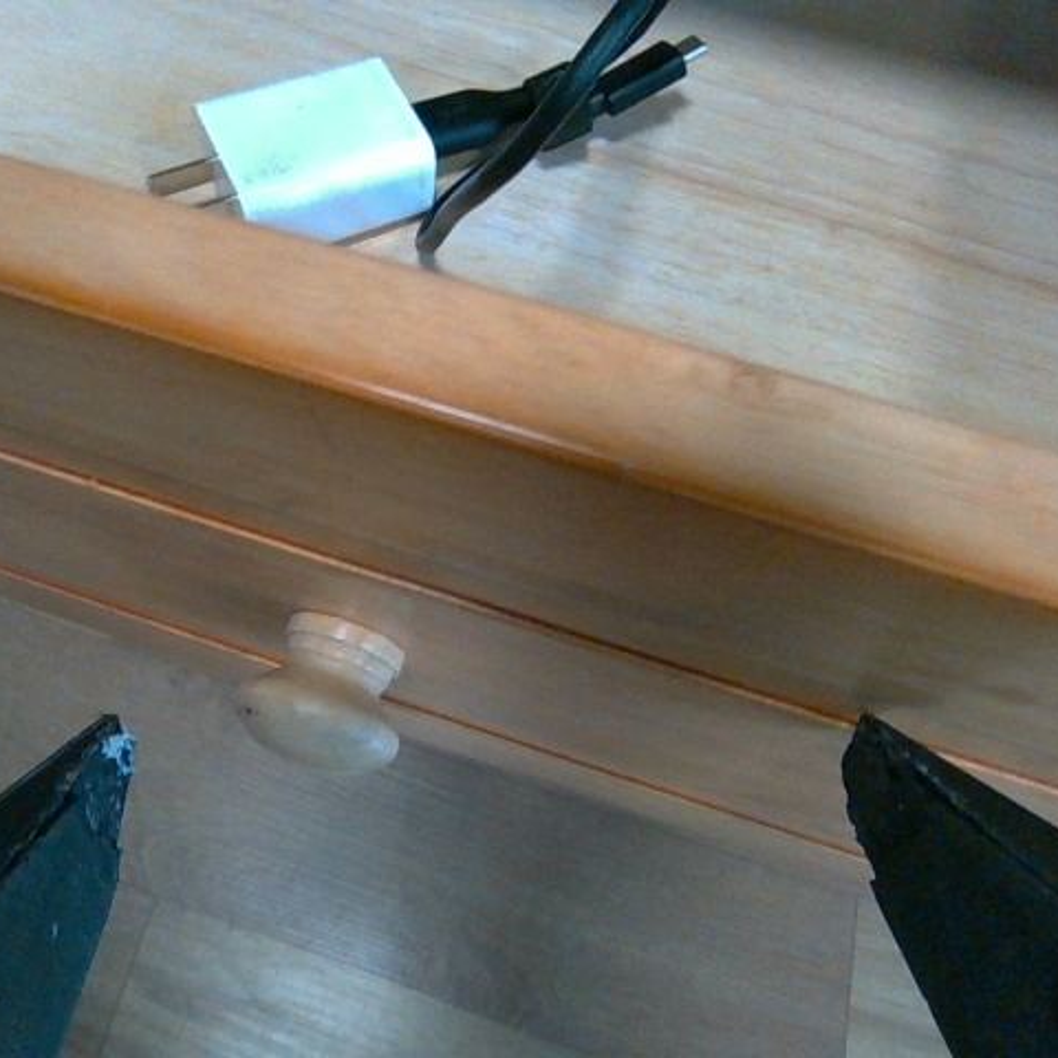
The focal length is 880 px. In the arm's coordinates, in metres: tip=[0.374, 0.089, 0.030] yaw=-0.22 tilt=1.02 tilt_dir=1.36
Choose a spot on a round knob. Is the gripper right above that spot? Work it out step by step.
Round knob: at (325, 699)
Spot straight below the gripper: (408, 948)
Error right in the image: about -0.017 m
Error up in the image: about 0.006 m
Image right, in the arm's axes = (cos(yaw), sin(yaw)) = (cos(-0.22), sin(-0.22)) = (0.976, -0.218)
Image up, in the arm's axes = (-sin(yaw), cos(yaw)) = (0.218, 0.976)
Move = error right * image right + error up * image up = -0.017 * (0.976, -0.218) + 0.006 * (0.218, 0.976) = (-0.015, 0.010) m
Goal = tip + move = (0.374, 0.089) + (-0.015, 0.010) = (0.359, 0.099) m
Length of the move = sqrt((-0.015)^2 + 0.010^2) = 0.018 m
Lined up (within 0.02 m)? 0.018 < 0.02, so yes
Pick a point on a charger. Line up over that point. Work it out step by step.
Charger: at (320, 144)
Spot straight below the gripper: (408, 948)
Error right in the image: about -0.024 m
Error up in the image: about 0.111 m
Image right, in the arm's axes = (cos(yaw), sin(yaw)) = (cos(-0.22), sin(-0.22)) = (0.976, -0.218)
Image up, in the arm's axes = (-sin(yaw), cos(yaw)) = (0.218, 0.976)
Move = error right * image right + error up * image up = -0.024 * (0.976, -0.218) + 0.111 * (0.218, 0.976) = (0.001, 0.114) m
Goal = tip + move = (0.374, 0.089) + (0.001, 0.114) = (0.375, 0.203) m
Length of the move = sqrt(0.001^2 + 0.114^2) = 0.114 m
Already lined up (within 0.02 m)? 0.114 >= 0.02, so no
